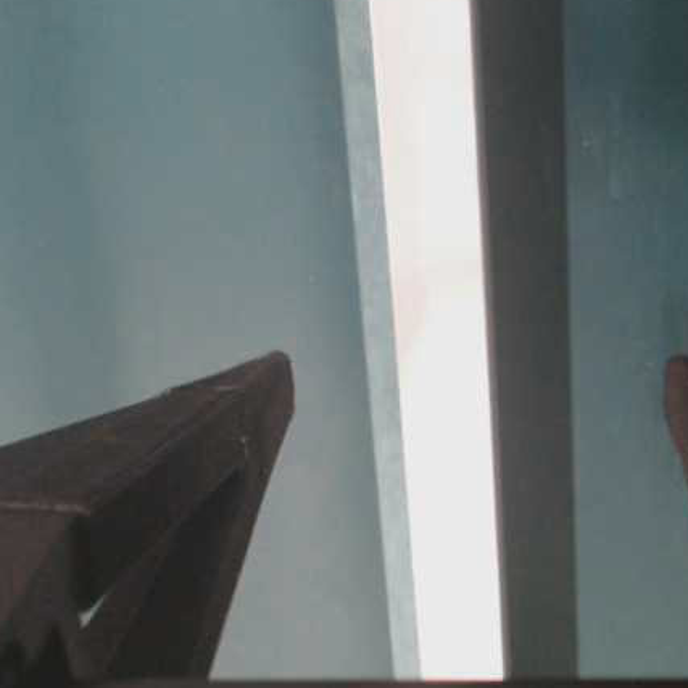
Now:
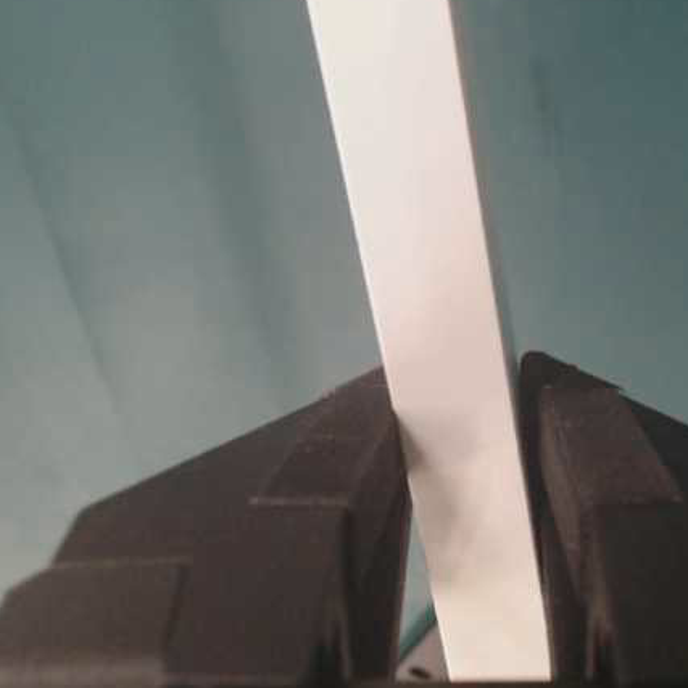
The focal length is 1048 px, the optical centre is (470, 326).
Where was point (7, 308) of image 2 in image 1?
out of view
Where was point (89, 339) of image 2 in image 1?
out of view
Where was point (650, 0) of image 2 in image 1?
out of view
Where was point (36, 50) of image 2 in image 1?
out of view
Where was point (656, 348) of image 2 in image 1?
out of view
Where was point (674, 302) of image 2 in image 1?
out of view
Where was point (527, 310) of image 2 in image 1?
out of view
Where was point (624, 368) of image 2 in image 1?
out of view
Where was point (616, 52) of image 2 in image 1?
out of view
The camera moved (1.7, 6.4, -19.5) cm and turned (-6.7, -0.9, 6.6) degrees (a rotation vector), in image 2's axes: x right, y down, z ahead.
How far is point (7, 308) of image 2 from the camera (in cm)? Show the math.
Match in image 1: out of view, so can't triangulate
Estimated depth: about 44.7 cm
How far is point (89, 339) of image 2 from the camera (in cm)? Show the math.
Match in image 1: out of view, so can't triangulate
Estimated depth: about 45.3 cm
